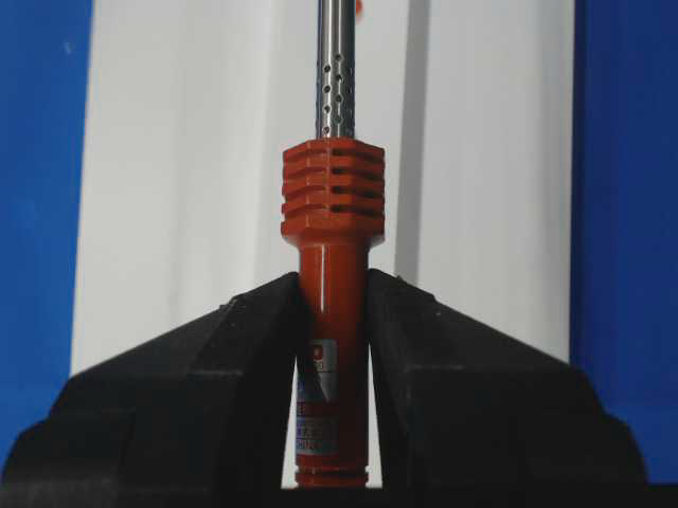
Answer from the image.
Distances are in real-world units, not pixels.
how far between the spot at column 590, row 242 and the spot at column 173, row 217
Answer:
about 7.6 inches
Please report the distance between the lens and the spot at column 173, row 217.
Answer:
about 12.3 inches
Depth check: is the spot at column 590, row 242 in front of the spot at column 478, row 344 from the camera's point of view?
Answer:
nope
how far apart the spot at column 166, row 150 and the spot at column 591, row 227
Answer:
about 7.8 inches
